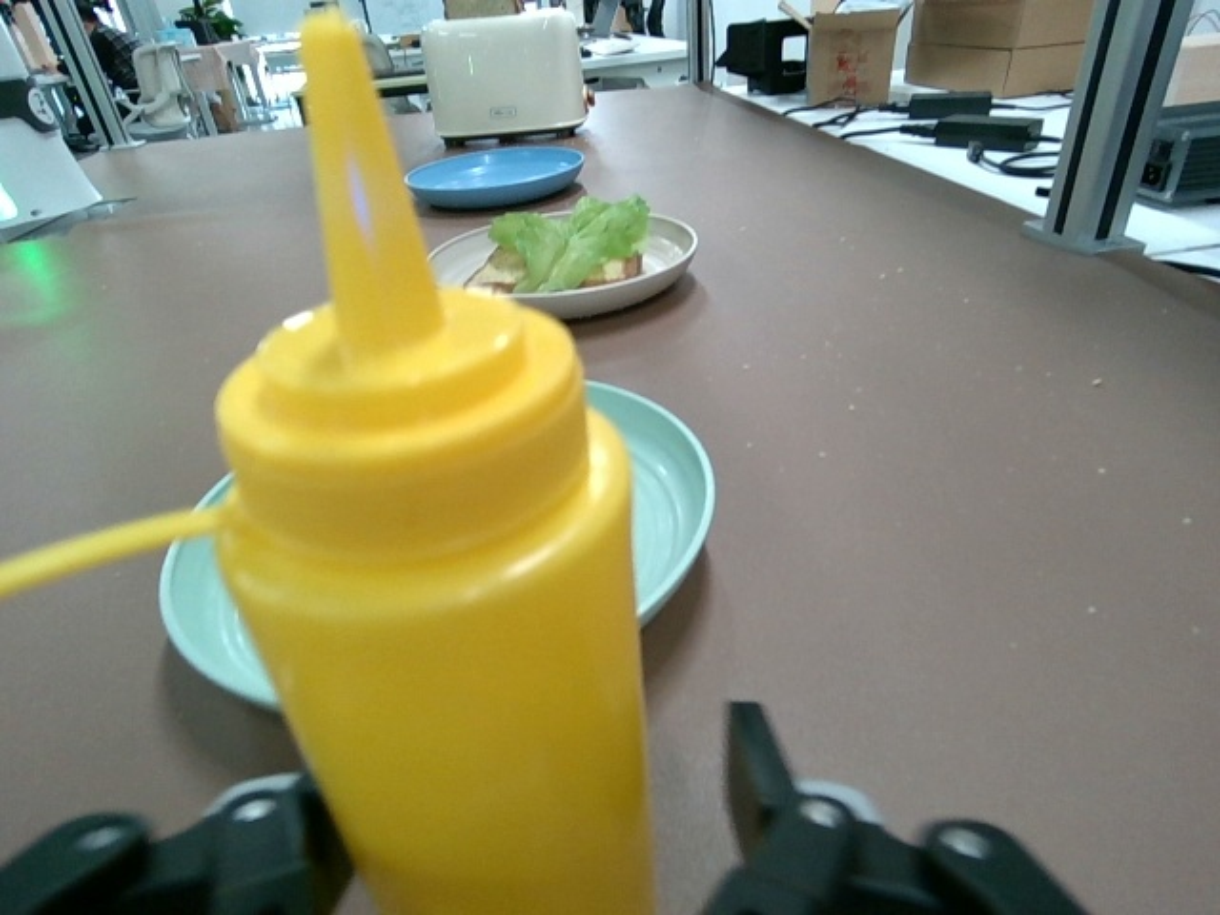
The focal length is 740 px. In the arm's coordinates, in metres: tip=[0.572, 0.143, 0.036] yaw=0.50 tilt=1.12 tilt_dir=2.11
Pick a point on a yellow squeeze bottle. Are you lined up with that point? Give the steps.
Yellow squeeze bottle: at (426, 532)
Where the gripper would land if lowered vertically: (588, 838)
Error right in the picture ≈ 0.002 m
Error up in the picture ≈ -0.056 m (measured in the arm's xy plane; from this camera angle, the point appears above the landing spot)
Picture right, in the arm's axes = (cos(yaw), sin(yaw)) = (cos(0.50), sin(0.50)) = (0.878, 0.479)
Picture up, in the arm's axes = (-sin(yaw), cos(yaw)) = (-0.479, 0.878)
Move = error right × picture right + error up × picture up = 0.002 × (0.878, 0.479) + (-0.056) × (-0.479, 0.878) = (0.029, -0.048) m
Goal = tip + move = (0.572, 0.143) + (0.029, -0.048) = (0.601, 0.095) m
Length of the move = √(0.029² + (-0.048)²) = 0.056 m
Lined up (within 0.02 m)? 0.056 ≥ 0.02, so no
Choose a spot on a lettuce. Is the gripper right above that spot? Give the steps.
Lettuce: at (561, 252)
Where the gripper would land if lowered vertically: (588, 838)
Error right in the picture ≈ -0.022 m
Error up in the picture ≈ 0.390 m
Picture right, in the arm's axes = (cos(yaw), sin(yaw)) = (cos(0.50), sin(0.50)) = (0.878, 0.479)
Picture up, in the arm's axes = (-sin(yaw), cos(yaw)) = (-0.479, 0.878)
Move = error right × picture right + error up × picture up = -0.022 × (0.878, 0.479) + 0.390 × (-0.479, 0.878) = (-0.206, 0.332) m
Goal = tip + move = (0.572, 0.143) + (-0.206, 0.332) = (0.366, 0.475) m
Length of the move = √((-0.206)² + 0.332²) = 0.391 m
Lined up (within 0.02 m)? 0.391 ≥ 0.02, so no
